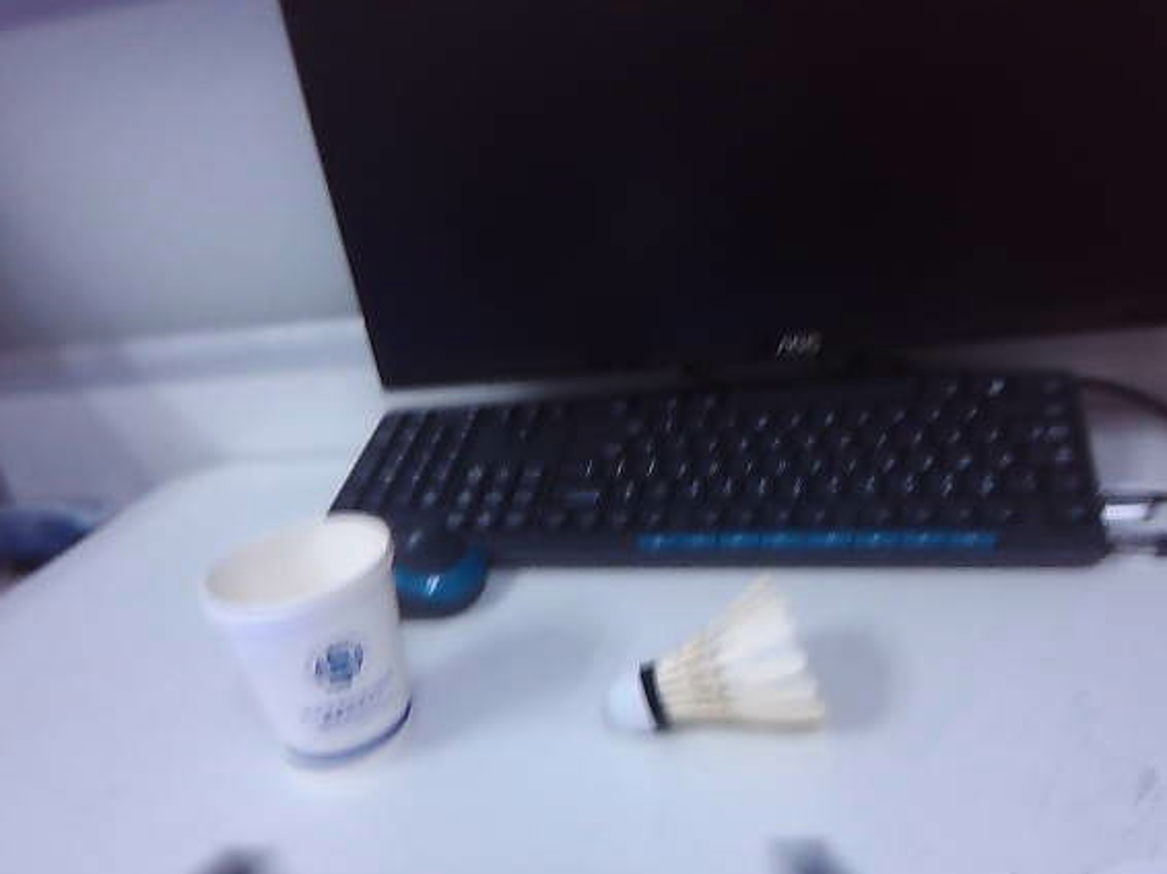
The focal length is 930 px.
depth from camera for the cup seen at (302,600)
Report lengths in meters. Tell me briefly.
Looks like 0.349 metres.
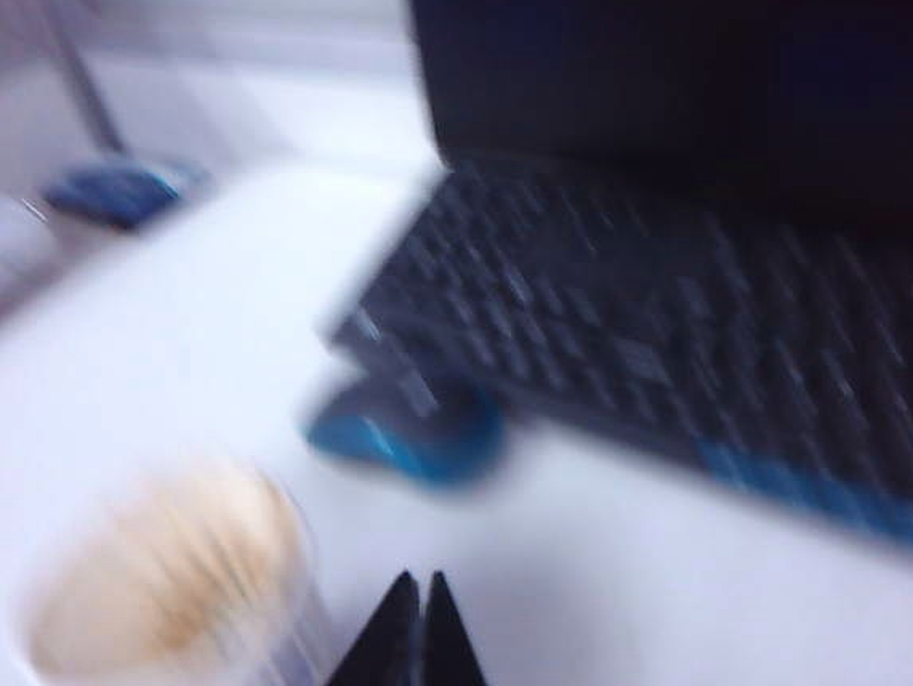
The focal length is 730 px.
depth from camera for the blue-grey mouse seen at (433,428)
Report lengths in meters. Tell me briefly.
Looks like 0.304 metres.
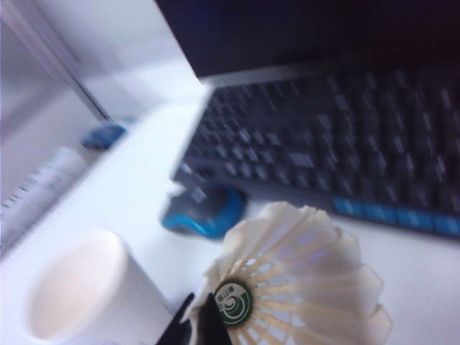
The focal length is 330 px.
depth from camera for the cup seen at (72,312)
Report lengths in meters. Tell me briefly.
Looks like 0.206 metres.
